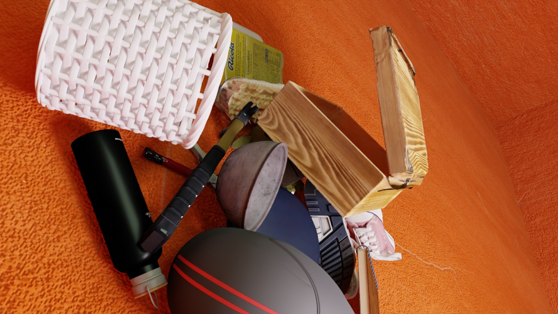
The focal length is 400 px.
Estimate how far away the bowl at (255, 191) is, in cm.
59.3
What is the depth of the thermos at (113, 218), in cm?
51.0
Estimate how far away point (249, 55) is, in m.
0.82
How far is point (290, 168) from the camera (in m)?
0.74
